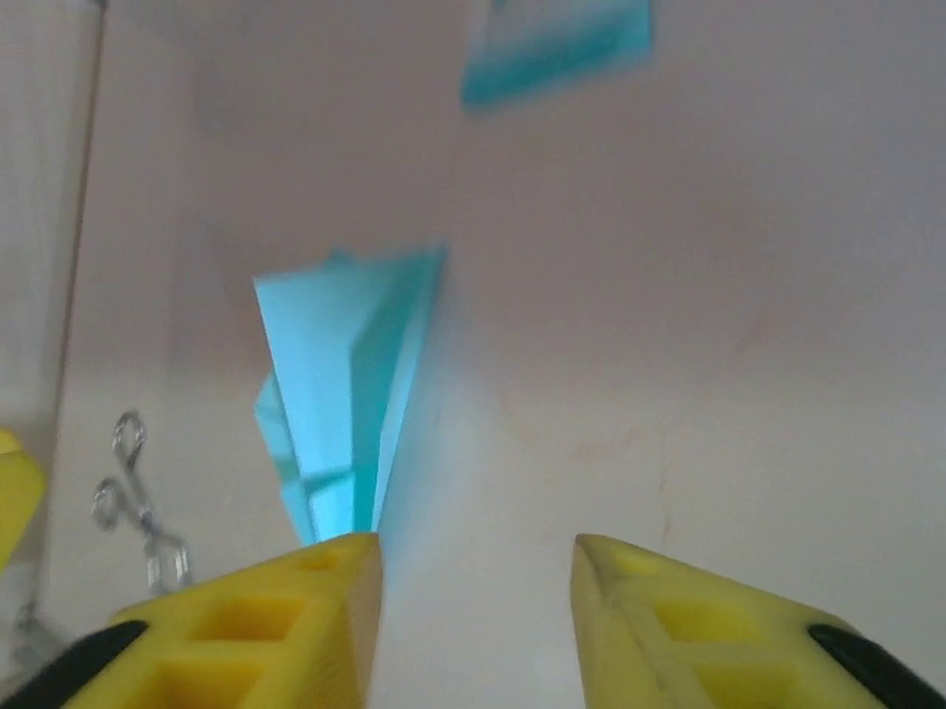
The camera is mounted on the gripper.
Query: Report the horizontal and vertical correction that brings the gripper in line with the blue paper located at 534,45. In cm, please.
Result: right 2.5; up 8.0
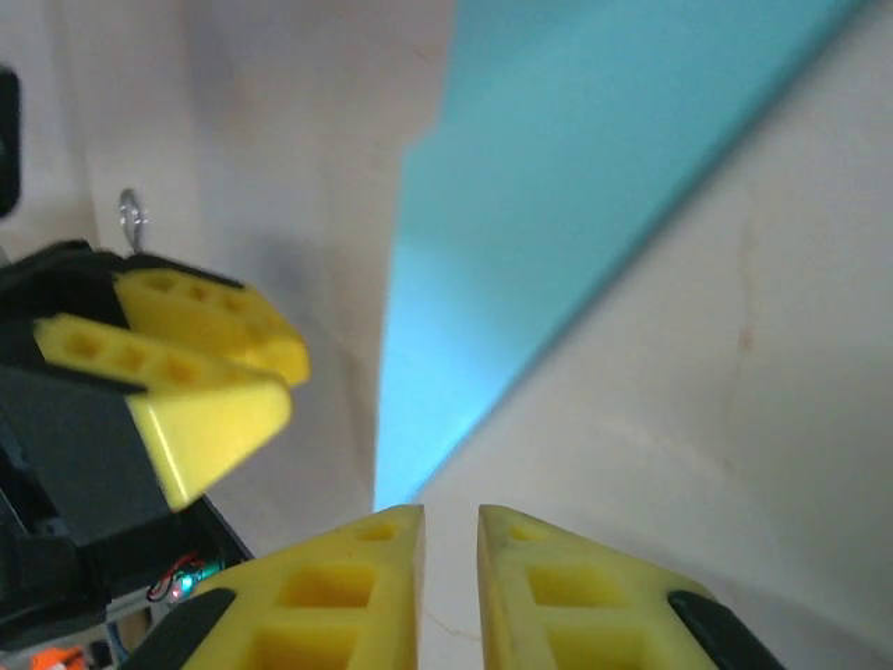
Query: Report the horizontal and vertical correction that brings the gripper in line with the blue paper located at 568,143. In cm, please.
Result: right 2.4; up 5.7
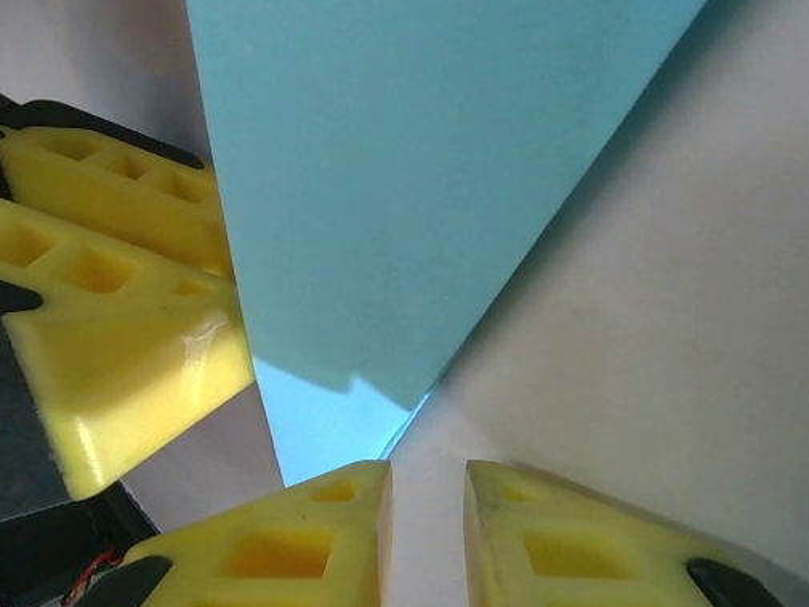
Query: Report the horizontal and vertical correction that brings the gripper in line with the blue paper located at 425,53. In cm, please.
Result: left 0.1; up 6.1
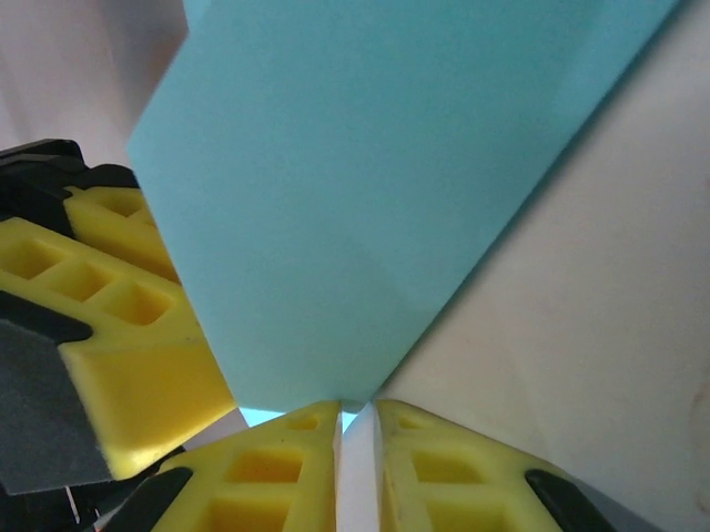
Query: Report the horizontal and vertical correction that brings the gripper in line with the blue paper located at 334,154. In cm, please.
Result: left 0.4; up 6.0
